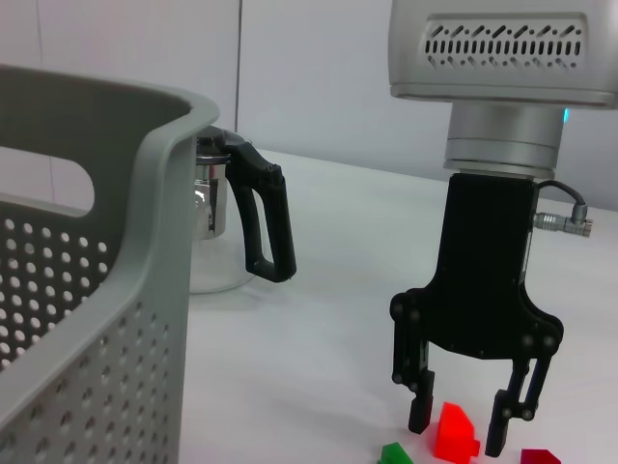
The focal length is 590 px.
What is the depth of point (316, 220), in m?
0.622
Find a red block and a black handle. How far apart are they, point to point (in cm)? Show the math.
Red block: at (456, 444), depth ≈ 32.3 cm
Black handle: at (249, 173), depth ≈ 42.2 cm
Gap across the image ≈ 19.9 cm
Depth gap = 42.2 − 32.3 = 9.9 cm
Total distance = √(gap across the image² + depth gap²) = √(19.9² + 9.9²) = 22.2 cm
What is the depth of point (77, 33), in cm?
53.4
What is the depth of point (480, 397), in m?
0.381
